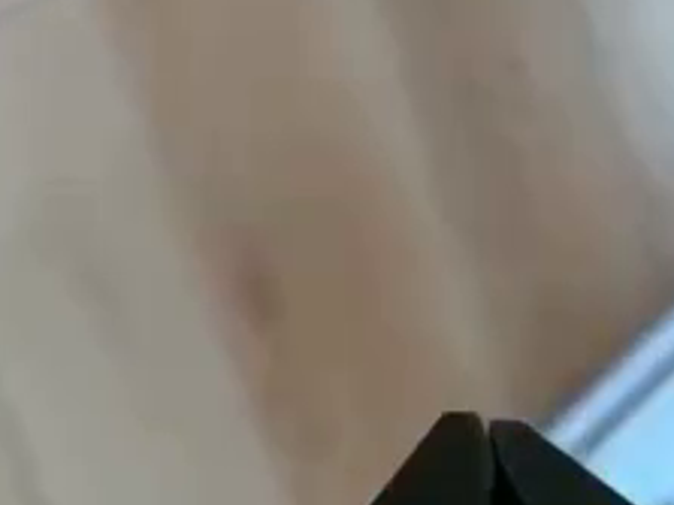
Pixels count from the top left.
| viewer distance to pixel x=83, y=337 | 0.181 metres |
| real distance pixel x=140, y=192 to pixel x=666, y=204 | 0.092 metres |
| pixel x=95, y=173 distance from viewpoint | 0.179 metres |
